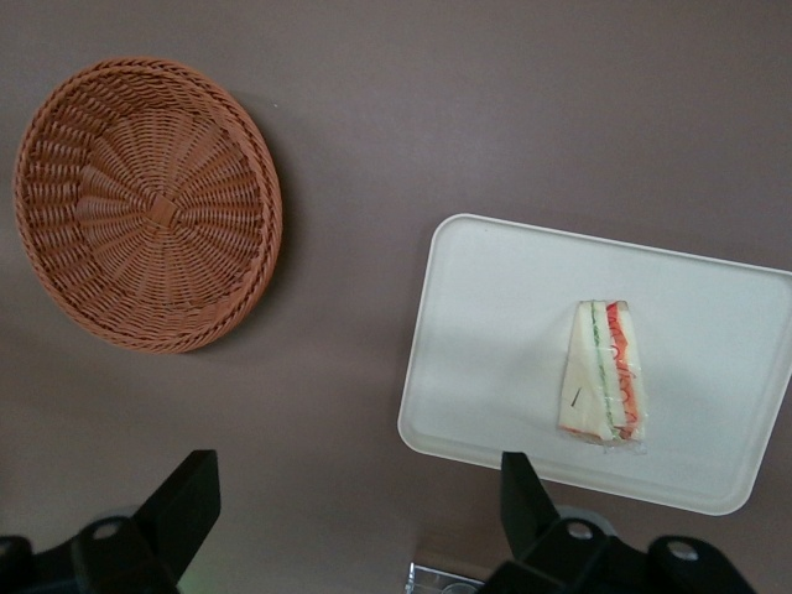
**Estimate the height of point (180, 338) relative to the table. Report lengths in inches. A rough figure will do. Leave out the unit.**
2

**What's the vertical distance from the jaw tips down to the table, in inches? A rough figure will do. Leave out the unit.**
14

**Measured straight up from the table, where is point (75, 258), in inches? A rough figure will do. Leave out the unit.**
1

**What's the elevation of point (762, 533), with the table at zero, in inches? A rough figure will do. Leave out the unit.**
0

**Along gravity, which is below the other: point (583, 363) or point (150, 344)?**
point (583, 363)

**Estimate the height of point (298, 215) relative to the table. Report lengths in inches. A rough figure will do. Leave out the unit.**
0

